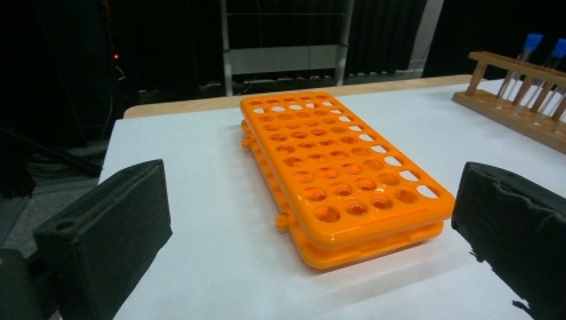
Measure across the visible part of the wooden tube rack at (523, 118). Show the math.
Real span ≈ 9.1 cm
Opposite edges: (508, 127), (532, 65)
Span in the image = √((532 − 508)² + (127 − 65)²) = 66 px
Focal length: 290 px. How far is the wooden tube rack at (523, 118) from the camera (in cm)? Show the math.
Depth = focal length × real span ÷ span in the image = 290 × 9.1 ÷ 66 = 40.0 cm
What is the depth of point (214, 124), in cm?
41.5
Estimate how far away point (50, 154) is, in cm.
118.3
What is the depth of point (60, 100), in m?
1.176
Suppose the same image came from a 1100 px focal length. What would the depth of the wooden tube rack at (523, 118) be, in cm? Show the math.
Depth = focal length × real span ÷ span in the image = 1100 × 9.1 ÷ 66 = 151.7 cm
